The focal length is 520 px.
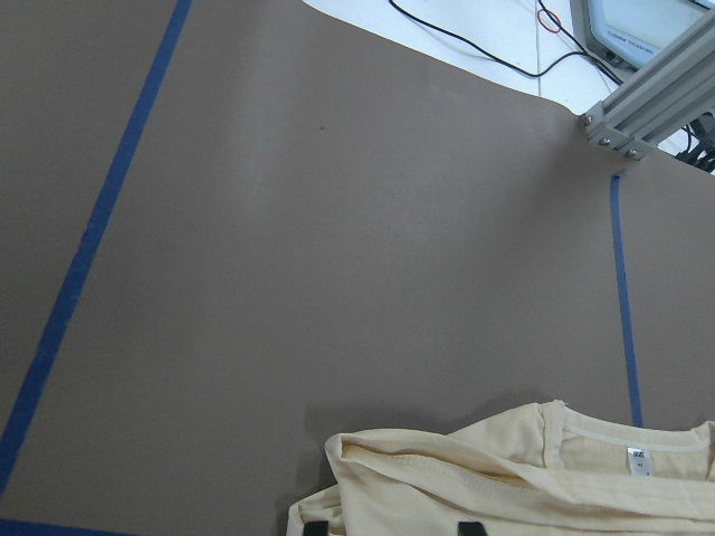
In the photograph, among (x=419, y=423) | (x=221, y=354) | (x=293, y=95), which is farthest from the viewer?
(x=293, y=95)

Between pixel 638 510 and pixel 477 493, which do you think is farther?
pixel 638 510

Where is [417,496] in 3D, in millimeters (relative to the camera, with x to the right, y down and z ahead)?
(35, 132, 305)

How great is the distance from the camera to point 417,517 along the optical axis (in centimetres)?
30.0

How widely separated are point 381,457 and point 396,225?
16.1 cm

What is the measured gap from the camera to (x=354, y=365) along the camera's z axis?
0.327m

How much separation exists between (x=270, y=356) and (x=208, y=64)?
8.51 inches

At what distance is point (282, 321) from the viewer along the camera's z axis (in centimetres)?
32.0

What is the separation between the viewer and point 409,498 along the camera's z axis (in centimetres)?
30.3

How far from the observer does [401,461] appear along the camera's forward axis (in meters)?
0.309

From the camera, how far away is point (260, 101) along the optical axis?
1.235 ft

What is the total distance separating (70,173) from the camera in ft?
1.010

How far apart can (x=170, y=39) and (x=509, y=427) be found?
35.8cm

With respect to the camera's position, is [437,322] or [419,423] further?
[437,322]

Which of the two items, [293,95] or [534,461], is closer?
[534,461]

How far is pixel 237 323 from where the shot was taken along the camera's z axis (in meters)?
0.310

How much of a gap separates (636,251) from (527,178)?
4.74 inches

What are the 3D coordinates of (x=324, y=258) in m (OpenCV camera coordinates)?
(-0.022, -0.008, 0.347)

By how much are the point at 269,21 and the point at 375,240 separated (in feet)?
0.646

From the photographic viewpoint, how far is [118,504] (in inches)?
10.05

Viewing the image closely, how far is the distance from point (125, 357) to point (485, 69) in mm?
550

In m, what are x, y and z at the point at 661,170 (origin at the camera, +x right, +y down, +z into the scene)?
(0.305, -0.101, 0.520)

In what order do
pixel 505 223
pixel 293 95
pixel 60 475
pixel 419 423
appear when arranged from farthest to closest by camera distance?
pixel 505 223 > pixel 293 95 > pixel 419 423 > pixel 60 475
